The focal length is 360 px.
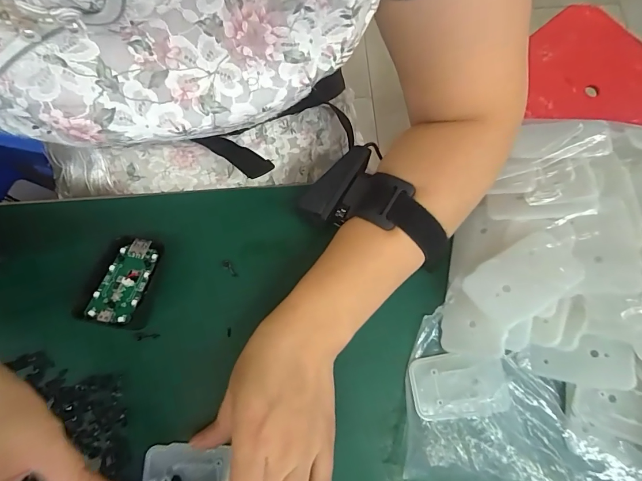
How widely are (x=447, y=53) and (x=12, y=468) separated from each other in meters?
0.32

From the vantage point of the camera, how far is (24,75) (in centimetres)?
18.1

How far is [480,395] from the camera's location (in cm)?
26.8

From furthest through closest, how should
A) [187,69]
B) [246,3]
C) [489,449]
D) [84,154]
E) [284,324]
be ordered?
[84,154] → [489,449] → [284,324] → [187,69] → [246,3]

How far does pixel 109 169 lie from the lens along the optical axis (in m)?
0.31

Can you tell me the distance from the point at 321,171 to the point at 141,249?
196 mm

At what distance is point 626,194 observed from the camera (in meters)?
0.26

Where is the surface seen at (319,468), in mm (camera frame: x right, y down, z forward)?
(-2, 140, 223)

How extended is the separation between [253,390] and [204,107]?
168 mm

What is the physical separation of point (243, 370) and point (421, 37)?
0.24 meters

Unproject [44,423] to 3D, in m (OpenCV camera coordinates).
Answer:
(-0.145, 0.095, 0.183)

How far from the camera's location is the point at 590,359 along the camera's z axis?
26.3cm

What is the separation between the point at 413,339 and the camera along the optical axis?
0.28 metres

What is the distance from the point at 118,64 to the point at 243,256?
154mm

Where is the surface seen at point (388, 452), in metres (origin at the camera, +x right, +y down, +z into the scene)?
(0.048, 0.153, 0.264)

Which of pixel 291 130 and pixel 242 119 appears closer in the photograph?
pixel 242 119

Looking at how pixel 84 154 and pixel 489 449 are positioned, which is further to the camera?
pixel 84 154

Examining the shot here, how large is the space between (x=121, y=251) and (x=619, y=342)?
360mm

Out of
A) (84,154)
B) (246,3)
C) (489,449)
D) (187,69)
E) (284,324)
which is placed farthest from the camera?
(84,154)

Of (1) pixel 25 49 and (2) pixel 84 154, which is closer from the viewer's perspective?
(1) pixel 25 49

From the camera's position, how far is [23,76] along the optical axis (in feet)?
0.59

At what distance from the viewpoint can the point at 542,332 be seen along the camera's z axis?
0.27 metres

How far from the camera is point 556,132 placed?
11.23 inches
